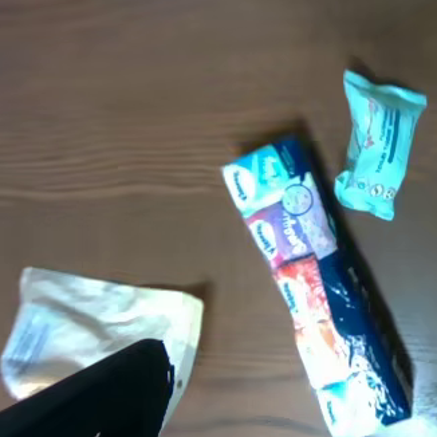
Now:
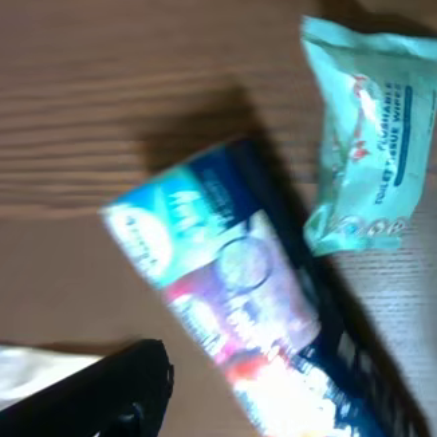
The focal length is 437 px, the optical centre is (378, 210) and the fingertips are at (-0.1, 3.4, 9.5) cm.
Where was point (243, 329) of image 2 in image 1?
[291, 239]
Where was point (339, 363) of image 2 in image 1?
[347, 275]
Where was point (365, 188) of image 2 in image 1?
[371, 161]
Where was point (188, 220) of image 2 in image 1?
[268, 173]
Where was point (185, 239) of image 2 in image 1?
[265, 184]
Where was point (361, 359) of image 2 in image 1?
[362, 288]
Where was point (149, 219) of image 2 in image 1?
[246, 173]
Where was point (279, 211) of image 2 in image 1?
[319, 180]
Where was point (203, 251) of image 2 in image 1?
[274, 193]
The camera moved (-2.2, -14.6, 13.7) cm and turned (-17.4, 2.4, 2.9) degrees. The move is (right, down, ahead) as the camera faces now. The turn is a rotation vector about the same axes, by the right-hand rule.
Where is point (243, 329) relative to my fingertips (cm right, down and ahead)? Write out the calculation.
Match in image 1: (291, 239)
Lens distortion: small
Without the rotation = (291, 239) rotated by (17.4, -2.4, -2.9) degrees = (267, 109)
Shift in y = 109 - 329 = -220 px
Pixels from centre = 109 - 210 = -101 px
Depth = (focal length * move down - pixels from centre * move ahead) / shift = (437 * (-14.6) - (-101) * 13.7) / (-220) = (-6380.2 - (-1383.7)) / (-220) = -4996.5 / (-220) = 22.7 cm
Right of the camera = (x - centre x) * depth / focal length = (243 - 378) * 22.7 / 437 = -7.0 cm
Down from the camera = (y - centre y) * depth / focal length = (329 - 210) * 22.7 / 437 = 6.2 cm
From the fingertips = (right, down, depth) - fingertips = (-7.0, 6.2, 22.7) - (-0.1, 3.4, 9.5) = (-6.9, 2.8, 13.2) cm
Would the fingertips close on that exact spot? no
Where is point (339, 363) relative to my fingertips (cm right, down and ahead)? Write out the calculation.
Match in image 1: (347, 275)
Lens distortion: small
Without the rotation = (347, 275) rotated by (17.4, -2.4, -2.9) degrees = (328, 143)
Shift in y = 143 - 363 = -220 px
Pixels from centre = 143 - 210 = -67 px
Depth = (focal length * move down - pixels from centre * move ahead) / shift = (437 * (-14.6) - (-67) * 13.7) / (-220) = (-6380.2 - (-917.9)) / (-220) = -5462.3 / (-220) = 24.8 cm
Right of the camera = (x - centre x) * depth / focal length = (339 - 378) * 24.8 / 437 = -2.2 cm
Down from the camera = (y - centre y) * depth / focal length = (363 - 210) * 24.8 / 437 = 8.7 cm
From the fingertips = (right, down, depth) - fingertips = (-2.2, 8.7, 24.8) - (-0.1, 3.4, 9.5) = (-2.1, 5.3, 15.3) cm
Would the fingertips close on that exact spot? no
